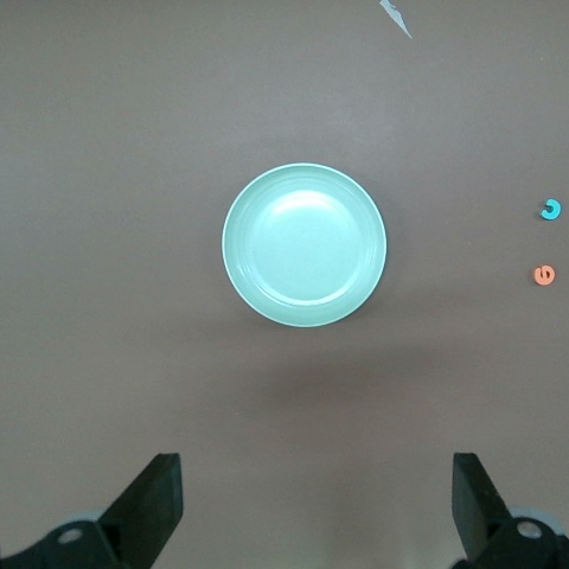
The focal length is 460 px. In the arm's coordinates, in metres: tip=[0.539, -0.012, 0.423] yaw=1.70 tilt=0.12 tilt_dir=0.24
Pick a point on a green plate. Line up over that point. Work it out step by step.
Green plate: pixel (302, 231)
Where the gripper would land: (334, 269)
Error right in the picture ~ -0.037 m
Error up in the picture ~ 0.047 m
Picture right, in the arm's axes = (cos(yaw), sin(yaw)) = (cos(1.70), sin(1.70)) = (-0.129, 0.992)
Picture up, in the arm's axes = (-sin(yaw), cos(yaw)) = (-0.992, -0.129)
Move = error right * picture right + error up * picture up = -0.037 * (-0.129, 0.992) + 0.047 * (-0.992, -0.129) = (-0.042, -0.043) m
Target = tip + move = (0.539, -0.012) + (-0.042, -0.043) = (0.497, -0.055) m
Length of the move = sqrt((-0.042)**2 + (-0.043)**2) = 0.060 m
Already lined up (within 0.02 m)? 0.060 >= 0.02, so no
